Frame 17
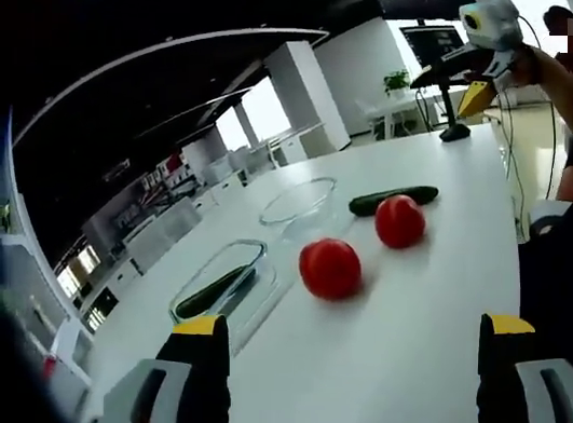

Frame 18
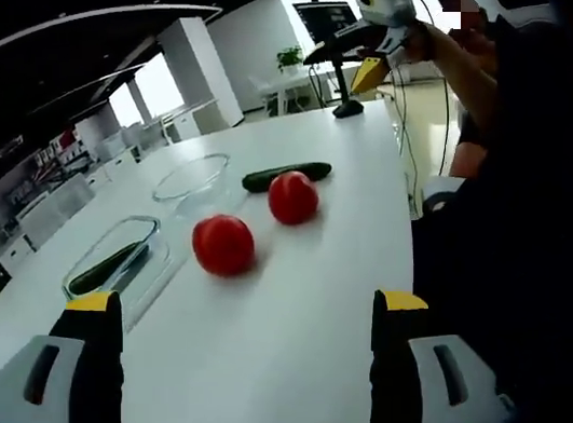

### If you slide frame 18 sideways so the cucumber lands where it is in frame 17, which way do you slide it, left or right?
Right

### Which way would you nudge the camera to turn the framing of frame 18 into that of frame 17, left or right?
Left

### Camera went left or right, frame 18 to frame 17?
Left

